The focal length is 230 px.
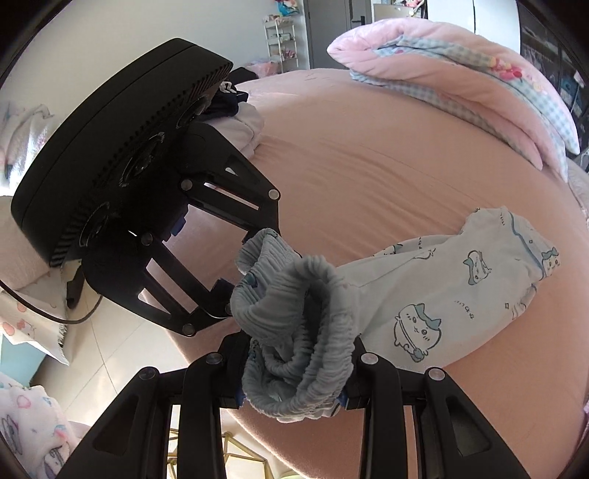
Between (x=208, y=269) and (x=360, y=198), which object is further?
(x=360, y=198)

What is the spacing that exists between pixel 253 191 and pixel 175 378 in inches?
4.18

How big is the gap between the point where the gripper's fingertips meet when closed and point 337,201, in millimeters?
154

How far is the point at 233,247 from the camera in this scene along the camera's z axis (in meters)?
0.210

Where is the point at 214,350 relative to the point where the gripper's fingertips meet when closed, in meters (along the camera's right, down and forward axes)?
(-0.061, 0.035, 0.024)

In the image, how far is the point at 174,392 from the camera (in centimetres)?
6.3

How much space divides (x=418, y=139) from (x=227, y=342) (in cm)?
45.2

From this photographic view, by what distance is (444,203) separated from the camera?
0.763ft

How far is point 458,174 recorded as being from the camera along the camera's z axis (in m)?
0.274

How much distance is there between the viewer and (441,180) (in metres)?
0.262

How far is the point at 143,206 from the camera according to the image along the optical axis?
10.6 centimetres

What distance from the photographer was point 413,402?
6.4 cm

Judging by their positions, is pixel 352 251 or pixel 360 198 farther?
pixel 360 198

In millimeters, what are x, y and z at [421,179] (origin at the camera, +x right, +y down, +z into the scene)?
(174, -105, 264)

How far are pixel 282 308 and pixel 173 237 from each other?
0.199m

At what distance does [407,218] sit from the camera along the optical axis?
0.718 feet

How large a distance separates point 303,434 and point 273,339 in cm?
9.0

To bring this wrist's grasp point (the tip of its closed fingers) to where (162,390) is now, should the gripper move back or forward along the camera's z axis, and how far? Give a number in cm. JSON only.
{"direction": "back", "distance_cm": 6.6}

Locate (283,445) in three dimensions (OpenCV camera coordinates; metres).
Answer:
(-0.007, 0.122, 0.109)

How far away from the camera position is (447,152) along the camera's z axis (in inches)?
12.59

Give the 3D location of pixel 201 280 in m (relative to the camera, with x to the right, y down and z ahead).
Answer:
(-0.083, 0.022, 0.190)

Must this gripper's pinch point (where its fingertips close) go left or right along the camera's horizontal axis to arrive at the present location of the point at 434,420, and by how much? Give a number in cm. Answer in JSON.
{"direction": "right", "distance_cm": 4.3}

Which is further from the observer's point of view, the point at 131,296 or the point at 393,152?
the point at 393,152

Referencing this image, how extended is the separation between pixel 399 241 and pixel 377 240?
0.023 m

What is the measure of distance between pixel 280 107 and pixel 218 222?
43.4cm

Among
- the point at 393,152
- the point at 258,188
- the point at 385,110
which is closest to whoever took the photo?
the point at 258,188

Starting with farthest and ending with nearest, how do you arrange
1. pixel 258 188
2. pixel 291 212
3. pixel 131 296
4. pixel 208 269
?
1. pixel 291 212
2. pixel 208 269
3. pixel 258 188
4. pixel 131 296
